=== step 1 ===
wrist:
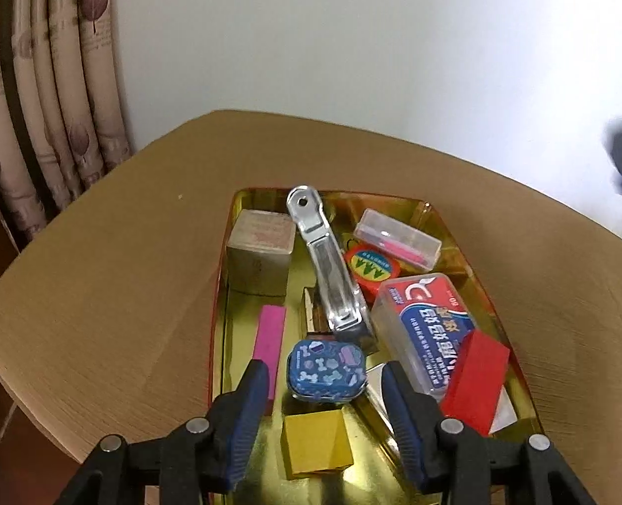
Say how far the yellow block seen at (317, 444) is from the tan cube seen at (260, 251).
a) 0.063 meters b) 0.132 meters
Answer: b)
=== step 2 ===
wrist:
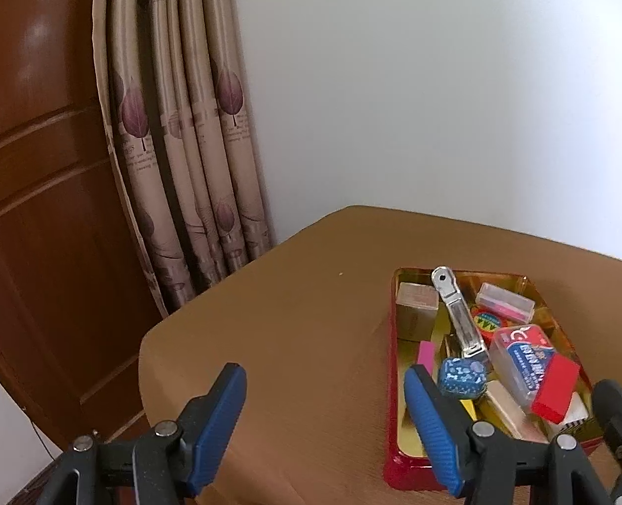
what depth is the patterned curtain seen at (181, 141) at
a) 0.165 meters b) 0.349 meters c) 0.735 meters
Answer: c)
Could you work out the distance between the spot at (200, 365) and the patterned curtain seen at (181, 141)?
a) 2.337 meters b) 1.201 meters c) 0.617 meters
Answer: c)
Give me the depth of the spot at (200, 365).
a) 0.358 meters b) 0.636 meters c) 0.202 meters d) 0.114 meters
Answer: a)
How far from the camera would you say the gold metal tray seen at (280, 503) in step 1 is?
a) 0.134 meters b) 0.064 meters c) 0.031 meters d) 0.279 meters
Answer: a)
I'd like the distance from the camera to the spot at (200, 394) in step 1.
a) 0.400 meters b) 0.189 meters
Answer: b)
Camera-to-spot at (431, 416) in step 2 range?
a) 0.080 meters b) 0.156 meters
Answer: a)
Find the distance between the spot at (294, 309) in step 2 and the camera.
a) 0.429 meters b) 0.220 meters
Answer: a)
